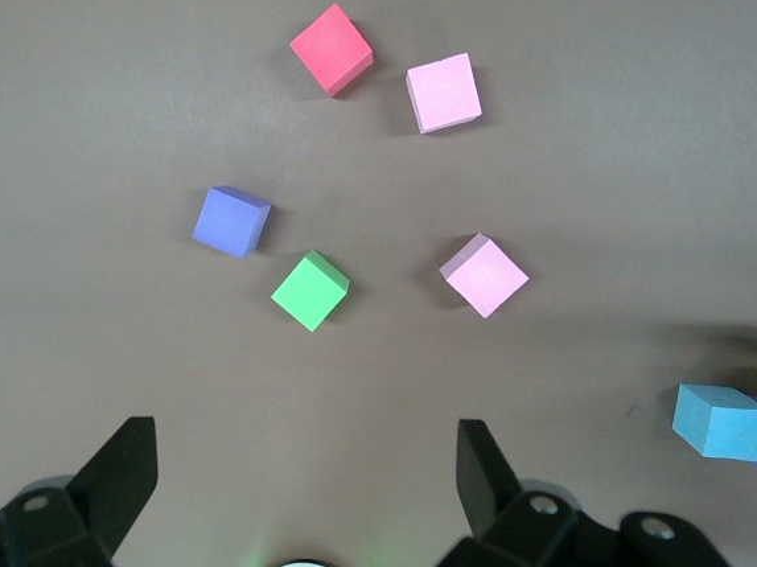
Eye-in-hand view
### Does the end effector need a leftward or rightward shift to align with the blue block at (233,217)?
Left.

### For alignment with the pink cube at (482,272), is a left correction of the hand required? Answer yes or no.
No.

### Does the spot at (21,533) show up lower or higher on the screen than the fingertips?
Lower.

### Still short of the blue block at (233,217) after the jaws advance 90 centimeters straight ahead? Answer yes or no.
No.

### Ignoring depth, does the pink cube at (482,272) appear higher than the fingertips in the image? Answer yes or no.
Yes.

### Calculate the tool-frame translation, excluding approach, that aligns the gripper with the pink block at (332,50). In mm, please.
Right by 3 millimeters, up by 236 millimeters.

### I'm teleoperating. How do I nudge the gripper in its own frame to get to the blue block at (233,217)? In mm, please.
Left by 103 millimeters, up by 69 millimeters, forward by 393 millimeters.

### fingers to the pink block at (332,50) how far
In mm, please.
~440 millimeters.

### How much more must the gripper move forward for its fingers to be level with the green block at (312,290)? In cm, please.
~39.2 centimeters.

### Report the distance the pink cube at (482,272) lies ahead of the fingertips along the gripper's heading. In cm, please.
~37.7 centimeters.

